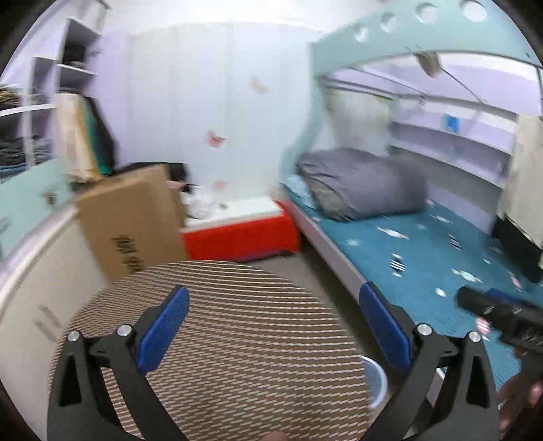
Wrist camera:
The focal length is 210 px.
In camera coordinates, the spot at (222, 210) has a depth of 1479 millimetres.
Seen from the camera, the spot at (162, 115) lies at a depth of 1178 millimetres.
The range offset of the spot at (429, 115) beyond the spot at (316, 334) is 919 millimetres.
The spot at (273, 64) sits 1214 millimetres from the camera.
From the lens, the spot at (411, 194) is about 1179 millimetres away.
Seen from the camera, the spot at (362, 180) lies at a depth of 1148 millimetres.
